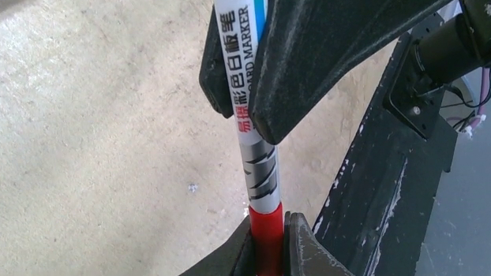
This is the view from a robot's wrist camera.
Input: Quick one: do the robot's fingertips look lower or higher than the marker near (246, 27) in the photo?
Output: lower
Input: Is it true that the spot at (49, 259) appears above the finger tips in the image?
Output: nope
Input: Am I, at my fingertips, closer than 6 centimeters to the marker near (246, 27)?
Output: nope
